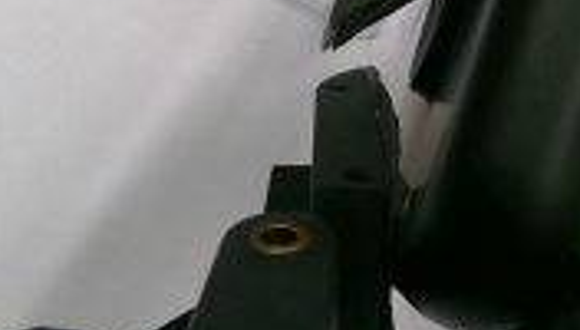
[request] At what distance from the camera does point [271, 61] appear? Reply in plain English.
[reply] Point [271, 61] sits about 31.7 centimetres away.
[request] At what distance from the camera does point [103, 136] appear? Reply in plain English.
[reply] Point [103, 136] sits about 28.0 centimetres away.
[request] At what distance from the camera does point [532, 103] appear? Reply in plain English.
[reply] Point [532, 103] sits about 7.1 centimetres away.
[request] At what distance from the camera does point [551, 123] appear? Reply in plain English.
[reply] Point [551, 123] sits about 7.1 centimetres away.
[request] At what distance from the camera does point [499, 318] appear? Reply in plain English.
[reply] Point [499, 318] sits about 7.8 centimetres away.
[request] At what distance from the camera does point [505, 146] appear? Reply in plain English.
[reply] Point [505, 146] sits about 7.2 centimetres away.
